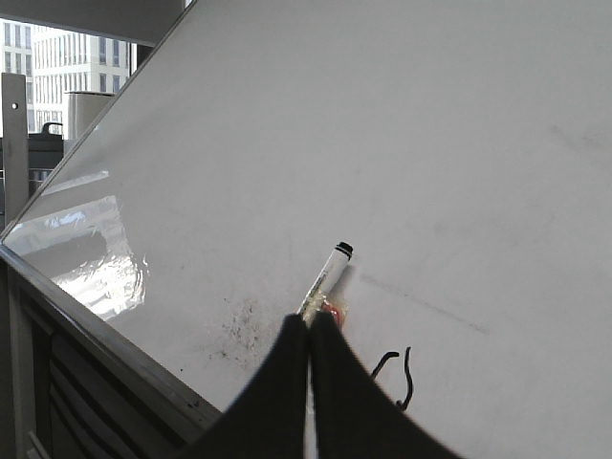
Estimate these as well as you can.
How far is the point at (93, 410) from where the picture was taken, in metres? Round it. 0.64 m
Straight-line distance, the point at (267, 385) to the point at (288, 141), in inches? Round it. 19 in
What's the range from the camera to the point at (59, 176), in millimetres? 864 mm
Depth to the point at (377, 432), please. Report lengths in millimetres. 71 mm
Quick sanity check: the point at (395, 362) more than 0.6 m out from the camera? no
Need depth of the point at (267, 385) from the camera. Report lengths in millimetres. 83 mm
